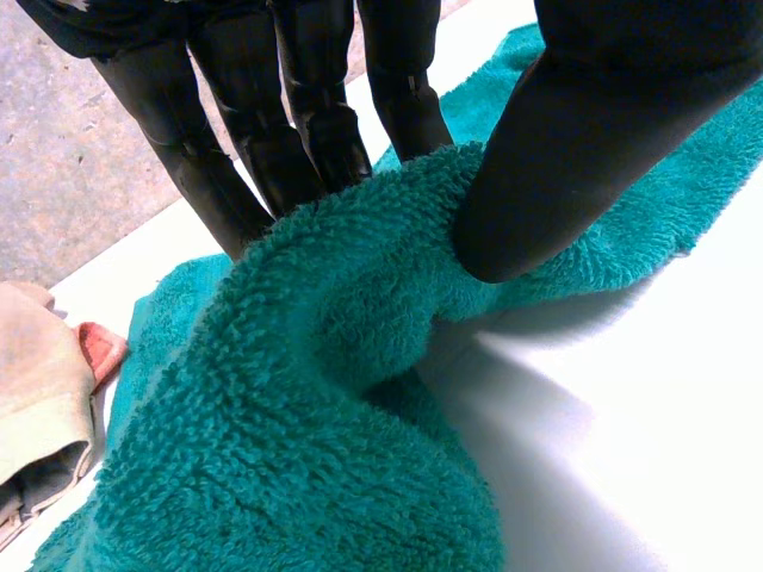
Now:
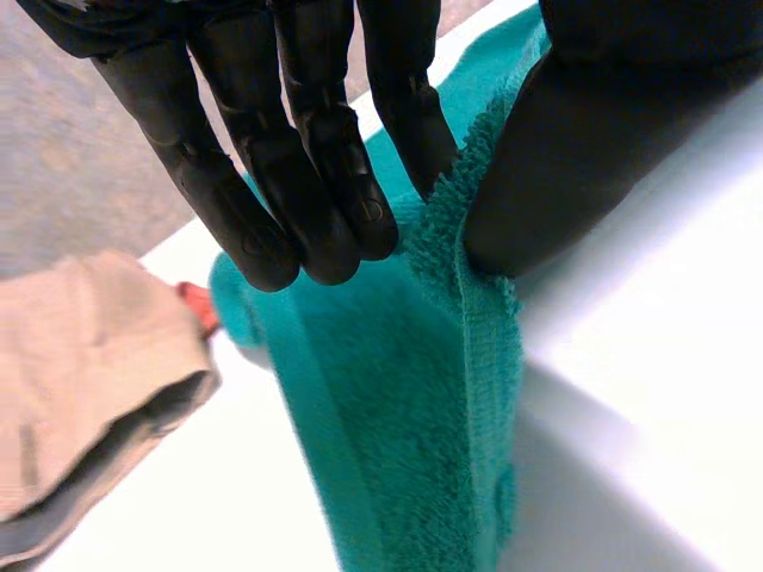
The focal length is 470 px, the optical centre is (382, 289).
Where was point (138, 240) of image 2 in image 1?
[55, 263]
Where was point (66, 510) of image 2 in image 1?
out of view
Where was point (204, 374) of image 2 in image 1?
[84, 445]
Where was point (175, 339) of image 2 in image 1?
[59, 399]
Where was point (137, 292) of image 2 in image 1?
[27, 338]
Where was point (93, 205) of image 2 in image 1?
[2, 225]
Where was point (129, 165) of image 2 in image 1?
[45, 183]
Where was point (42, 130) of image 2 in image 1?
out of view
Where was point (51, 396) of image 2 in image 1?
out of view
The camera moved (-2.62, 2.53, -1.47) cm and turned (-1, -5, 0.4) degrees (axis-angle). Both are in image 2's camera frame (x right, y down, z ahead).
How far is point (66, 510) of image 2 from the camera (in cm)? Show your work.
In image 1: out of view, so can't triangulate
Estimated depth ≈ 22.8 cm
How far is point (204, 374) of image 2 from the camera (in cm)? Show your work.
In image 1: (84, 445)
Lens distortion: small
Without the rotation = (84, 445) rotated by (1, 5, -0.4) degrees = (141, 430)
Parallax in x = 141 - 204 = -63 px
Pixels from centre = 141 - 382 = -241 px
Depth = (focal length · move right - pixels from centre · move ahead) / parallax = (470 · (-2.62) - (-241) · (-1.47)) / (-63) = (-1231.4 - 354.27) / (-63) = -1585.67 / (-63) = 25.2 cm
